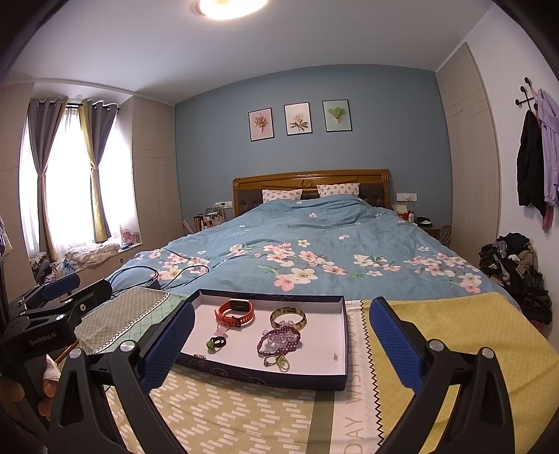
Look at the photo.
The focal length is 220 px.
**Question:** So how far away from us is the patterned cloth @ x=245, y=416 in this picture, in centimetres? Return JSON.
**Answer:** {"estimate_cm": 17.6}

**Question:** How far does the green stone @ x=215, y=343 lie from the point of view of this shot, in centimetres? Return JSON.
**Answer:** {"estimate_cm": 30.2}

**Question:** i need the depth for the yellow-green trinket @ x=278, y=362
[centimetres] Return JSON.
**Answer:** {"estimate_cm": 26.1}

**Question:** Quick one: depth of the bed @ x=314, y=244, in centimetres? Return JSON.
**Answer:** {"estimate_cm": 101.8}

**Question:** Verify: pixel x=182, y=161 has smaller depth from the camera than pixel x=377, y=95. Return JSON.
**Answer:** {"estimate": false}

